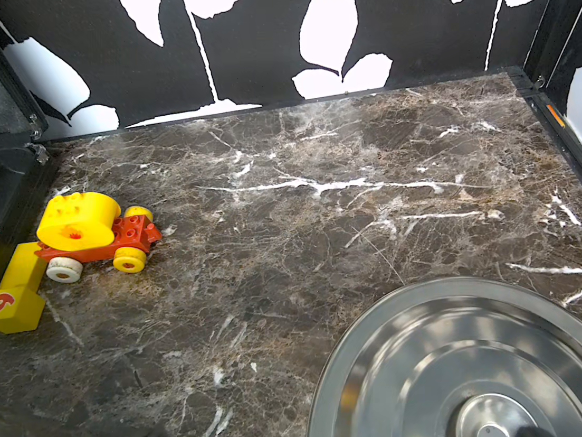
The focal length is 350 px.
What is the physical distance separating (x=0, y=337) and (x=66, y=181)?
183 millimetres

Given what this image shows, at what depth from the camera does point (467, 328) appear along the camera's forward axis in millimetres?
282

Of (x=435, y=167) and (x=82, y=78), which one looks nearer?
(x=435, y=167)

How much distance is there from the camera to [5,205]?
431 millimetres

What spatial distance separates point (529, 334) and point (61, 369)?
0.403 meters

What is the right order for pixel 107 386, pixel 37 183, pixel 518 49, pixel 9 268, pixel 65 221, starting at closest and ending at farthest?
pixel 107 386
pixel 65 221
pixel 9 268
pixel 37 183
pixel 518 49

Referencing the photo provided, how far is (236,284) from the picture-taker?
0.351m

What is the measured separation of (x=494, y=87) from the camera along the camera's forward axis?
45.7 centimetres

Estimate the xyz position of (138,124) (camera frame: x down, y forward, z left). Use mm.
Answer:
(-125, 556, 216)

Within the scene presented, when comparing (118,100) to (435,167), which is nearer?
(435,167)

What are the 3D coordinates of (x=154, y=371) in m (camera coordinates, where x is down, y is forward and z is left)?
(0.123, 0.316, 0.115)

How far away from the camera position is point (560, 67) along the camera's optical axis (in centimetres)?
47.6

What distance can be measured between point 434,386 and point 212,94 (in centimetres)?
44.7

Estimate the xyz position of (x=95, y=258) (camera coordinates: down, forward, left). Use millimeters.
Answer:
(38, 378, 190)

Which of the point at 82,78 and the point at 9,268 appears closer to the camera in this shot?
the point at 9,268

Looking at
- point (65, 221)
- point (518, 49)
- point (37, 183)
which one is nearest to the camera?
point (65, 221)

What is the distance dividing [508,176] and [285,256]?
0.856 ft

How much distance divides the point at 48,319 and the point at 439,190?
0.409 meters

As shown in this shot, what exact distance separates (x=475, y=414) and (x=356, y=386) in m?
0.089

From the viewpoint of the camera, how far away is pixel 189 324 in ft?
1.100

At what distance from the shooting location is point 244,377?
0.299 meters

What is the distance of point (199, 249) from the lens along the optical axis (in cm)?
38.3

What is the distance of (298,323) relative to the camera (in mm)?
317
